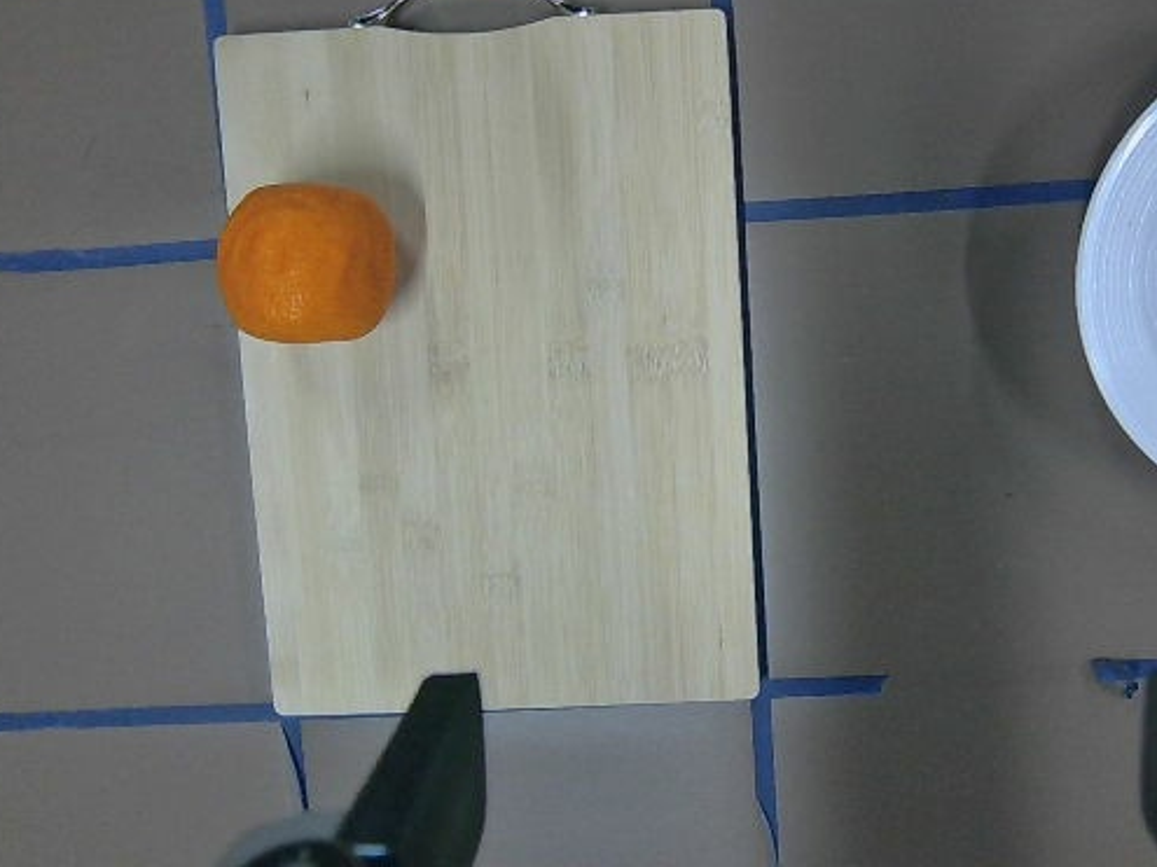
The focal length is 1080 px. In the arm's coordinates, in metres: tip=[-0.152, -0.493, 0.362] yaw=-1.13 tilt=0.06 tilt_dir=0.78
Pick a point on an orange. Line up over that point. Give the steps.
Orange: at (305, 260)
Spot straight below the gripper: (766, 385)
Gap right in the picture ≈ -0.189 m
Gap up in the picture ≈ 0.066 m
Picture right, in the arm's axes = (cos(yaw), sin(yaw)) = (cos(-1.13), sin(-1.13)) = (0.427, -0.904)
Picture up, in the arm's axes = (-sin(yaw), cos(yaw)) = (0.904, 0.427)
Move = gap right · picture right + gap up · picture up = -0.189 · (0.427, -0.904) + 0.066 · (0.904, 0.427) = (-0.021, 0.199) m
Target = tip + move = (-0.152, -0.493) + (-0.021, 0.199) = (-0.173, -0.294) m
Distance to move = √((-0.021)² + 0.199²) = 0.200 m
Lined up before the move (within 0.02 m)? 0.200 ≥ 0.02, so no
